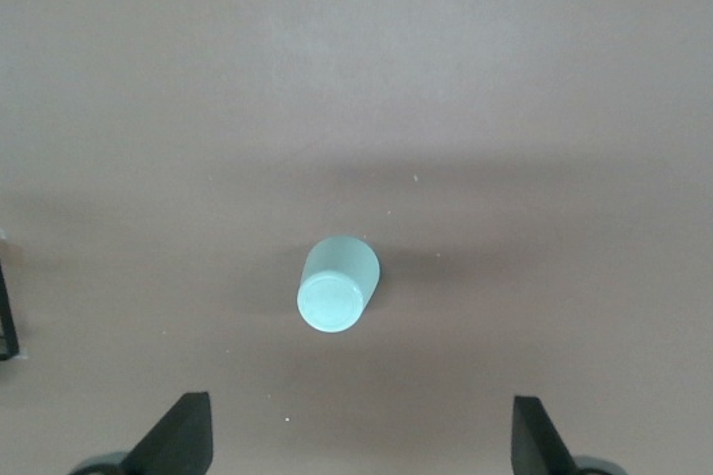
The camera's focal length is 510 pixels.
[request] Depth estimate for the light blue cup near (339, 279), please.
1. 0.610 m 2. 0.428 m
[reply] 2.
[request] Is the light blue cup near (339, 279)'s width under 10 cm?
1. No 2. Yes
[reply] 2.
